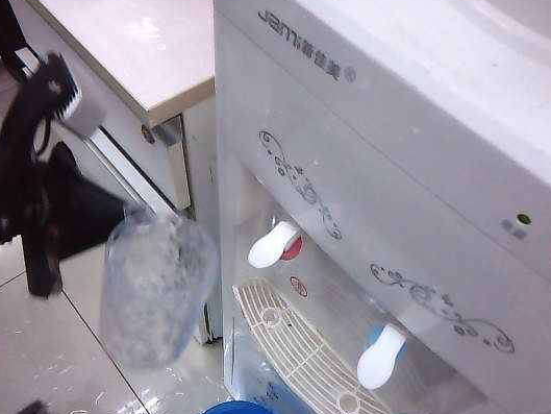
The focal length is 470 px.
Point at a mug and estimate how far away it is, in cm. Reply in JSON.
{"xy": [156, 287], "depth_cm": 31.1}
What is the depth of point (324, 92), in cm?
23.7
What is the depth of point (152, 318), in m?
0.322
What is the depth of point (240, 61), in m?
0.282
